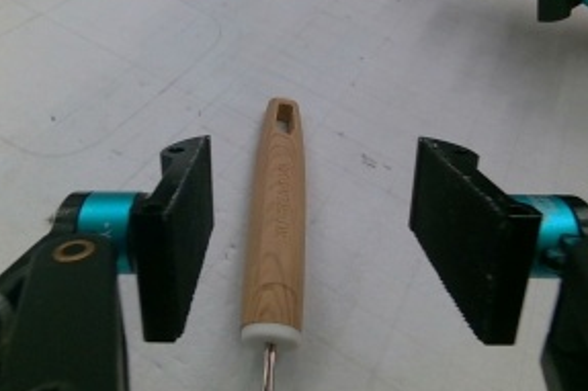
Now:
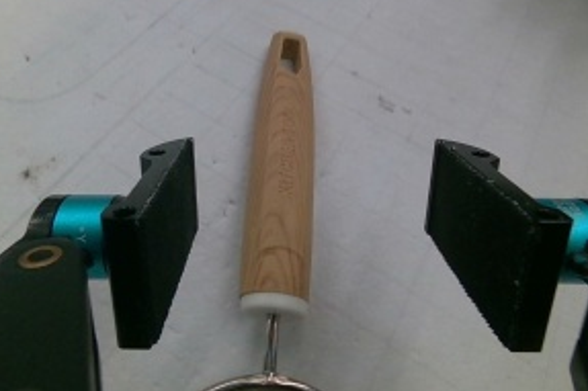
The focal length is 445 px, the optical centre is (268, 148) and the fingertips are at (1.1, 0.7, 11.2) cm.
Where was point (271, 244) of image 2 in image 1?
[269, 281]
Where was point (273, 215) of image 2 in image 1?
[270, 256]
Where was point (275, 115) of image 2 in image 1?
[271, 170]
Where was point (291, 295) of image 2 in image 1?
[287, 326]
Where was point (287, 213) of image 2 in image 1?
[283, 254]
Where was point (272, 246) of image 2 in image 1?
[269, 282]
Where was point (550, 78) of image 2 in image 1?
[512, 139]
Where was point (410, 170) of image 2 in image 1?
[391, 219]
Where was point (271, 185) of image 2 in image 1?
[268, 230]
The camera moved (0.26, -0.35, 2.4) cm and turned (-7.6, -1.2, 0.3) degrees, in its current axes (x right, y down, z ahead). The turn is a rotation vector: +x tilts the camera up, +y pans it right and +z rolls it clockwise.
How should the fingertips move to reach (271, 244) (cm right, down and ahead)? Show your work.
In image 1: (269, 281)
Lens distortion: small
Corrected for the turn = (269, 281) rotated by (7.6, 1.2, -0.3) degrees = (279, 219)
Shift in y = 219 - 244 = -25 px
Pixels from centre = 219 - 148 = 71 px
Depth = (focal length * move down - pixels from centre * move ahead) / shift = (445 * (-0.35) - 71 * 2.4) / (-25) = (-155.75 - 170.4) / (-25) = -326.15 / (-25) = 13.0 cm
Right of the camera = (x - centre x) * depth / focal length = (271 - 268) * 13.0 / 445 = 0.1 cm
Down from the camera = (y - centre y) * depth / focal length = (244 - 148) * 13.0 / 445 = 2.8 cm
From the fingertips = (right, down, depth) - fingertips = (0.1, 2.8, 13.0) - (1.1, 0.7, 11.2) = (-1.0, 2.1, 1.8) cm
Would the fingertips close on that exact spot? no
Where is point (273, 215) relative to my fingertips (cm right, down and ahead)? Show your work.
In image 1: (270, 256)
Lens distortion: small
Corrected for the turn = (270, 256) rotated by (7.6, 1.2, -0.3) degrees = (280, 195)
Shift in y = 195 - 215 = -20 px
Pixels from centre = 195 - 148 = 47 px
Depth = (focal length * move down - pixels from centre * move ahead) / shift = (445 * (-0.35) - 47 * 2.4) / (-20) = (-155.75 - 112.8) / (-20) = -268.55 / (-20) = 13.4 cm
Right of the camera = (x - centre x) * depth / focal length = (273 - 268) * 13.4 / 445 = 0.2 cm
Down from the camera = (y - centre y) * depth / focal length = (215 - 148) * 13.4 / 445 = 2.0 cm
From the fingertips = (right, down, depth) - fingertips = (0.2, 2.0, 13.4) - (1.1, 0.7, 11.2) = (-0.9, 1.3, 2.2) cm
Would the fingertips close on that exact spot? no
